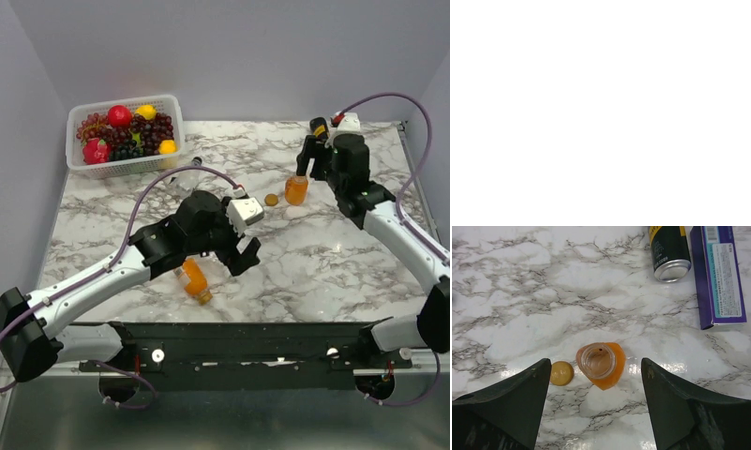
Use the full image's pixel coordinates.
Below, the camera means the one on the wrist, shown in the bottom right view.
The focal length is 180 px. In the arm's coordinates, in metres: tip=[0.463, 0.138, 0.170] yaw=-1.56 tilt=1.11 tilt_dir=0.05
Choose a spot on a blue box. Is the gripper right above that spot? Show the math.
Blue box: pixel (718, 272)
Where the gripper would land: (600, 367)
Gap right in the image ≈ 0.175 m
Gap up in the image ≈ 0.145 m
Image right, in the arm's axes = (cos(yaw), sin(yaw)) = (cos(-1.56), sin(-1.56)) = (0.011, -1.000)
Image up, in the arm's axes = (-sin(yaw), cos(yaw)) = (1.000, 0.011)
Move = gap right × image right + gap up × image up = 0.175 × (0.011, -1.000) + 0.145 × (1.000, 0.011) = (0.147, -0.173) m
New position = tip + move = (0.463, 0.138) + (0.147, -0.173) = (0.610, -0.035) m
Length of the move = √(0.147² + (-0.173)²) = 0.227 m
Lined up (within 0.02 m)? 0.227 ≥ 0.02, so no
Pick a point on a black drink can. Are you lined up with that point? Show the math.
Black drink can: pixel (668, 250)
Where the gripper would land: (600, 367)
Gap right in the image ≈ 0.099 m
Gap up in the image ≈ 0.178 m
Image right, in the arm's axes = (cos(yaw), sin(yaw)) = (cos(-1.56), sin(-1.56)) = (0.011, -1.000)
Image up, in the arm's axes = (-sin(yaw), cos(yaw)) = (1.000, 0.011)
Move = gap right × image right + gap up × image up = 0.099 × (0.011, -1.000) + 0.178 × (1.000, 0.011) = (0.179, -0.097) m
New position = tip + move = (0.463, 0.138) + (0.179, -0.097) = (0.642, 0.041) m
Length of the move = √(0.179² + (-0.097)²) = 0.204 m
Lined up (within 0.02 m)? 0.204 ≥ 0.02, so no
